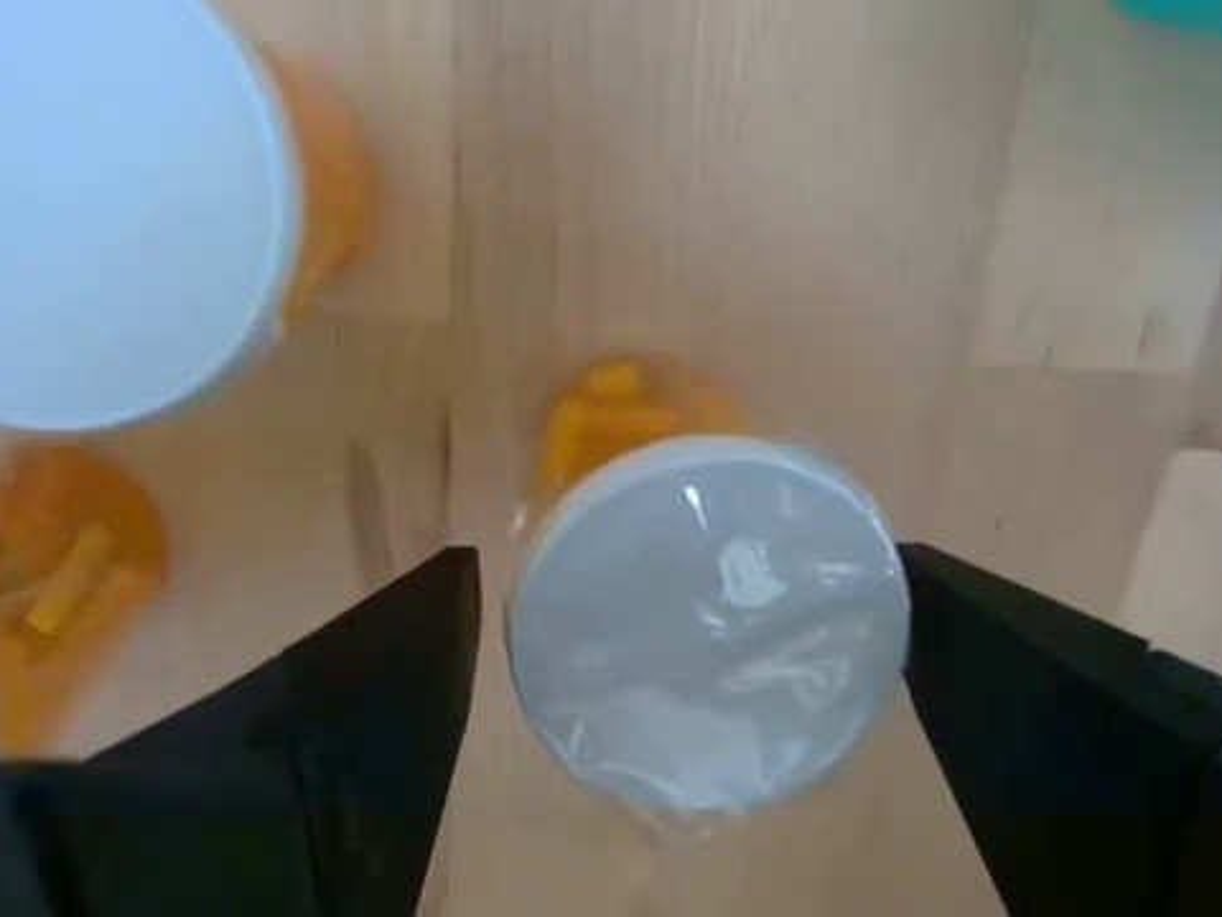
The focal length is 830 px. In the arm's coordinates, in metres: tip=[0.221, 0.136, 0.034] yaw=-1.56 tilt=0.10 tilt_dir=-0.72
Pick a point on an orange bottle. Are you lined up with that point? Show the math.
Orange bottle: pixel (703, 625)
Where the gripper would land: (687, 599)
Gap right in the picture ≈ -0.002 m
Gap up in the picture ≈ 0.005 m, ignoring height (the point only appears below the landing spot because of the viewpoint)
Picture right, in the arm's axes = (cos(yaw), sin(yaw)) = (cos(-1.56), sin(-1.56)) = (0.011, -1.000)
Picture up, in the arm's axes = (-sin(yaw), cos(yaw)) = (1.000, 0.011)
Move = gap right × picture right + gap up × picture up = -0.002 × (0.011, -1.000) + 0.005 × (1.000, 0.011) = (0.005, 0.002) m
New position = tip + move = (0.221, 0.136) + (0.005, 0.002) = (0.226, 0.138) m
Length of the move = √(0.005² + 0.002²) = 0.005 m
Lined up (within 0.02 m)? 0.005 < 0.02, so yes
